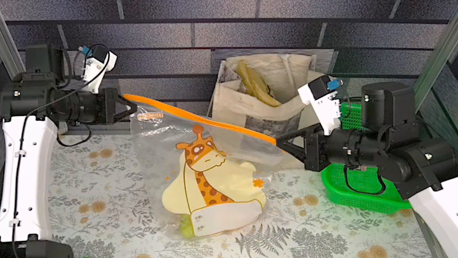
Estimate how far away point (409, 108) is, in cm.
50.7
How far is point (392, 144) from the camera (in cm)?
51.4
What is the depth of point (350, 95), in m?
1.172
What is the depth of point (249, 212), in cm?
94.0
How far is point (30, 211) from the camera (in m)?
0.494
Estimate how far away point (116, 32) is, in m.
1.000
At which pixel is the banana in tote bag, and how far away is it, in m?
(255, 84), 0.965 m
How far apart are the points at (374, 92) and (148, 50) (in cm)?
69.8
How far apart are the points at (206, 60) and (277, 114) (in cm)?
30.7
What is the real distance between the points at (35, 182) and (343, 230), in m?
0.806
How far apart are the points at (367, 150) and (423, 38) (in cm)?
67.0
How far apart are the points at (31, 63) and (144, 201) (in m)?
0.554
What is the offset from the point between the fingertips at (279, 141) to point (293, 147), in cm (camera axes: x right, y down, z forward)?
2.3, 1.1, -1.1
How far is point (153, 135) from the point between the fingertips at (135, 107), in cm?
7.3
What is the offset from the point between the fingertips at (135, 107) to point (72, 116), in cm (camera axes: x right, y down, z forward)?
-8.9, 3.5, -11.9
